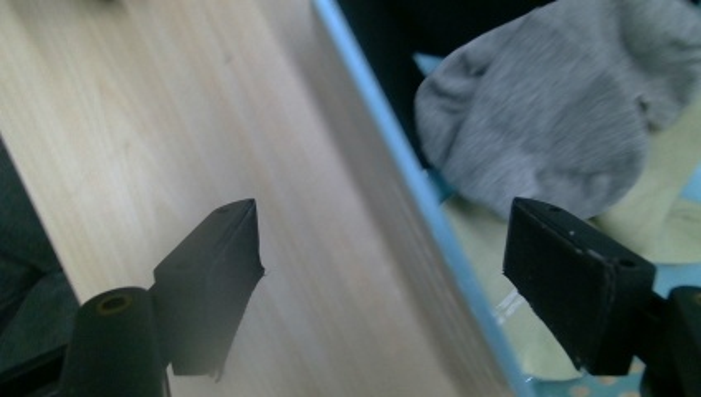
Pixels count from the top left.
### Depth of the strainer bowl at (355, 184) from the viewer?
Not in frame.

